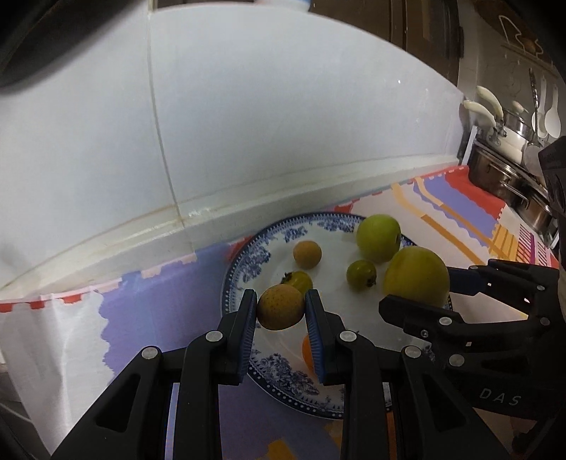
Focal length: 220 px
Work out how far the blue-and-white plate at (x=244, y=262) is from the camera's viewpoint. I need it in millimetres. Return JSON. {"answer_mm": 200}
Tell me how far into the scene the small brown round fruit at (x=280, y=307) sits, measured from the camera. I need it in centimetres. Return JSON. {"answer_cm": 10.7}
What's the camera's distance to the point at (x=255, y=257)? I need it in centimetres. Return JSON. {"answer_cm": 20.7}
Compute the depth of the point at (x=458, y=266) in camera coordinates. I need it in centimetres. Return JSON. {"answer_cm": 21.1}
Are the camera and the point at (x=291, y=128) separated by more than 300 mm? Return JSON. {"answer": false}
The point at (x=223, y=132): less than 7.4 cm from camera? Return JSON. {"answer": false}
